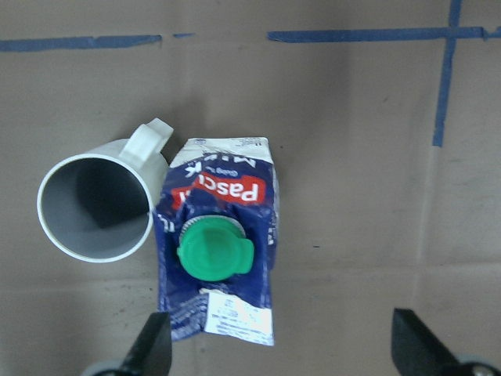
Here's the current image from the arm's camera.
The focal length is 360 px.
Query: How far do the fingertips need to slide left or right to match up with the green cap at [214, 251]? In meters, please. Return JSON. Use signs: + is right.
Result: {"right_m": -0.029}
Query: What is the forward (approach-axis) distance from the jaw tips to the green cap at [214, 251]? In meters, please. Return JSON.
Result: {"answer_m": 0.012}
